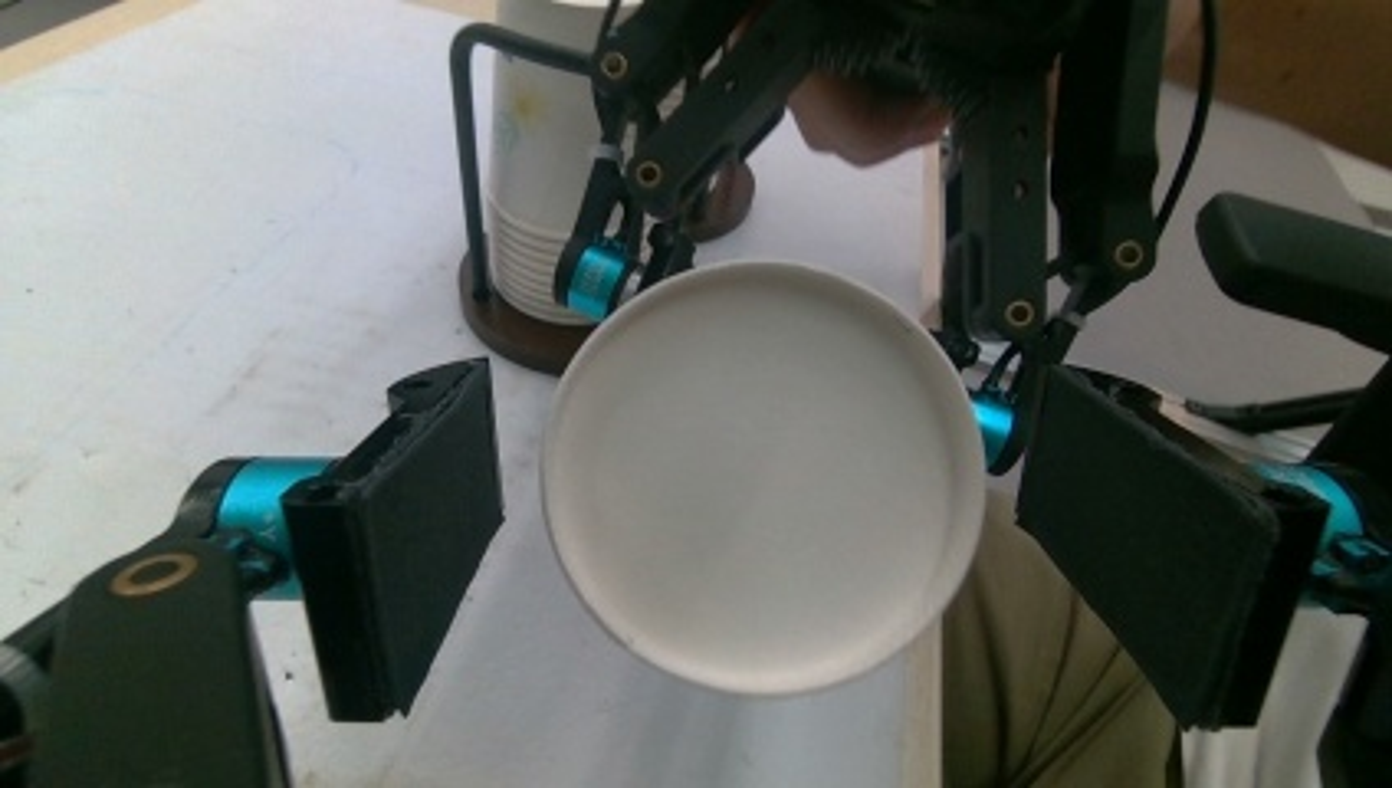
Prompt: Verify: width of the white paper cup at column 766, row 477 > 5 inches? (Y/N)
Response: N

